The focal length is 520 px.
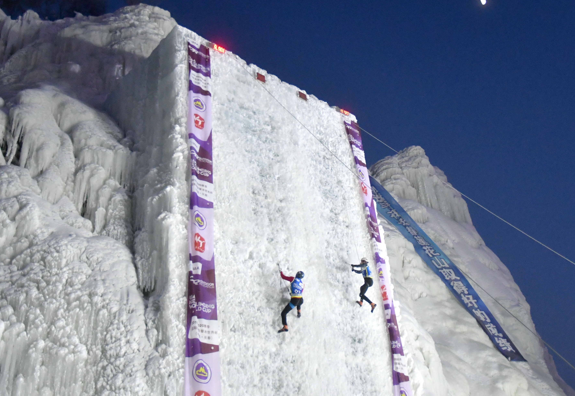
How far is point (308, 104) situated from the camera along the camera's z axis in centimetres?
1108

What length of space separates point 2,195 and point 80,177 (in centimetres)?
127

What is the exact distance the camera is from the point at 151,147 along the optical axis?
857cm

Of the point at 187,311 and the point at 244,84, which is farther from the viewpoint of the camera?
the point at 244,84

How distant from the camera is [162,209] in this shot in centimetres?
758

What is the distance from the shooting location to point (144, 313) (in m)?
6.77

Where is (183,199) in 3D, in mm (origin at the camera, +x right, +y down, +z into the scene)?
(-1550, 20, 7732)

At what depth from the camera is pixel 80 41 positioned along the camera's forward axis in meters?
13.9

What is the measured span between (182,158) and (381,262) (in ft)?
15.3

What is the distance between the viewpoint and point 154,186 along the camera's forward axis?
26.2 ft

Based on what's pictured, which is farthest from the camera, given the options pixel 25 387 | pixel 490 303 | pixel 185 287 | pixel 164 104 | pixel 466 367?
pixel 490 303

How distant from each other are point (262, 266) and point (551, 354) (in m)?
20.9

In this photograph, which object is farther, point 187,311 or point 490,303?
point 490,303

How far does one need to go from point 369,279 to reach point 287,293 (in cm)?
168

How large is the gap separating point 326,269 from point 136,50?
330 inches

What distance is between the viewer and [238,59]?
10.1 meters

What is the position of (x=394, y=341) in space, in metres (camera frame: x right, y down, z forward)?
(1.95, 2.61, 9.55)

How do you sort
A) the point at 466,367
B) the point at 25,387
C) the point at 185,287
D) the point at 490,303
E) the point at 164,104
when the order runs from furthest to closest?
the point at 490,303 > the point at 466,367 > the point at 164,104 > the point at 185,287 > the point at 25,387

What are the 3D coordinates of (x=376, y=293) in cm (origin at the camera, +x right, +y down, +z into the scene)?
(172, 184, 1008)

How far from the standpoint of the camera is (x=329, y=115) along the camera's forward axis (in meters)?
11.5

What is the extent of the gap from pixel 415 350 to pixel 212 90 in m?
6.86

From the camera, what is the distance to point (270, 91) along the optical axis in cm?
1029
